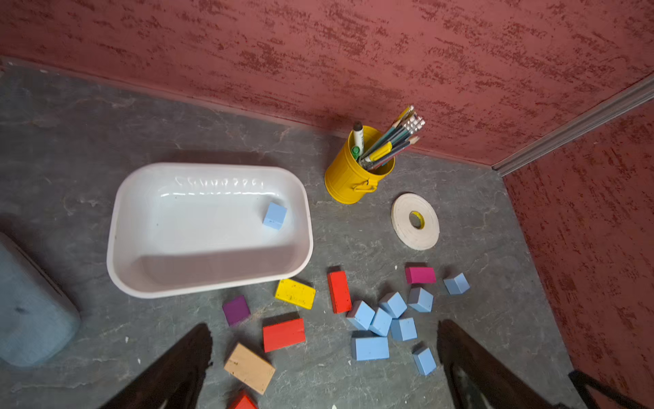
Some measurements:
> If the camera image were flipped horizontally, on which side of the tape roll would the red block at (284, 334) appear, right or left?
right
> If I want to set a napkin beside the tape roll on the side away from the wooden block at (246, 365), which side of the tape roll is that in the image, right or left?
right
> Does reaching the tape roll with the camera take a longer move than reaching the wooden block at (246, 365)?
yes
> Facing the camera, which way do I nudge the wooden block at (246, 365) so it gets nearer the blue block at (391, 303), my left or right?
left
> Tapping the blue block at (391, 303) on its left side as the camera sees it: will that move the blue block at (391, 303) away from the red block at (284, 334)?
yes
> Dragging both straight at the camera, does the tape roll reach it after the red block at (284, 334)?
yes
